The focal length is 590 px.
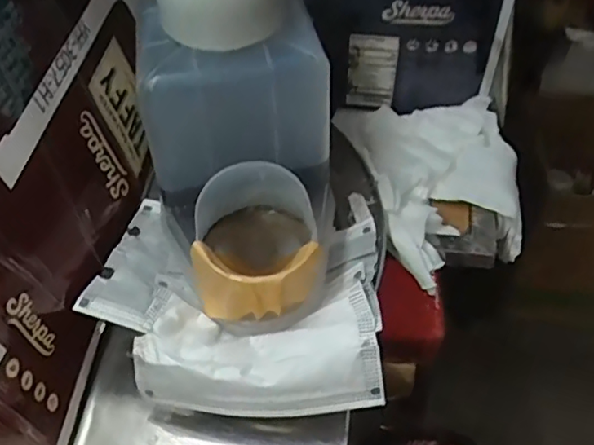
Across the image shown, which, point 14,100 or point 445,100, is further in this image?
point 445,100

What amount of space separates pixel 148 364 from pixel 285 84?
21.3 centimetres

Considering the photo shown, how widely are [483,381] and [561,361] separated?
0.183 metres

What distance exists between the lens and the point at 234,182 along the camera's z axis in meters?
0.418

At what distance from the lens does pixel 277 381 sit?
387mm

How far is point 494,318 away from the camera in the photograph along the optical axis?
130.3cm

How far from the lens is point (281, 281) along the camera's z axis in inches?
15.71

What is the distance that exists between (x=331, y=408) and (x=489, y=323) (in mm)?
1018

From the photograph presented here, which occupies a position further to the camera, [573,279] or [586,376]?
[586,376]

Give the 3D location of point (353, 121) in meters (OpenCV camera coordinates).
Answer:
(0.057, -0.102, 0.594)

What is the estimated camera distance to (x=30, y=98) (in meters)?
0.401

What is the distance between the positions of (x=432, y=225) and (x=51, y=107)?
31.2cm

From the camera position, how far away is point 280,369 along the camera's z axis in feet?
1.281

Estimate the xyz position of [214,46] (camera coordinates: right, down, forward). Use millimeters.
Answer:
(-56, -121, 408)

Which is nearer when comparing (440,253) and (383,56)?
(440,253)

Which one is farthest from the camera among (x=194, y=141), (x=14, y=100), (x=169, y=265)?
(x=169, y=265)

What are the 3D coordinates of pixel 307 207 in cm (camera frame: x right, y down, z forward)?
(0.7, -1.1, 43.0)

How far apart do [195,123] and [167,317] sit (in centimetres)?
13.7

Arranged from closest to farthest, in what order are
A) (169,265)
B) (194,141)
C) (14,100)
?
(14,100) → (194,141) → (169,265)

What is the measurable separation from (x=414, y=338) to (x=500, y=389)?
818 mm

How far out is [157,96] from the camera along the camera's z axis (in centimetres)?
39.9

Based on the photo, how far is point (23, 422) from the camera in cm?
37.6

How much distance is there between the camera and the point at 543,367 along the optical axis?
137.1 cm
